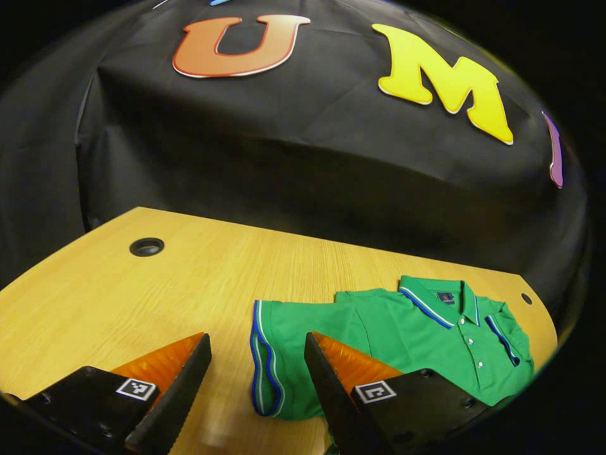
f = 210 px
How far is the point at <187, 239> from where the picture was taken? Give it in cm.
24.8 centimeters from the camera.
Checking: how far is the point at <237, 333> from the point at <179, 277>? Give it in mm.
approx 97 millimeters
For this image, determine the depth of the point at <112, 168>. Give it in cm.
Approximately 29.1 centimeters.
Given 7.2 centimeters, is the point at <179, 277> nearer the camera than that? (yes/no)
No.
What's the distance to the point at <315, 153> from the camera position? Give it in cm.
28.8 centimeters.
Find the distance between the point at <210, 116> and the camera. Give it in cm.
Looks like 25.6 centimeters.
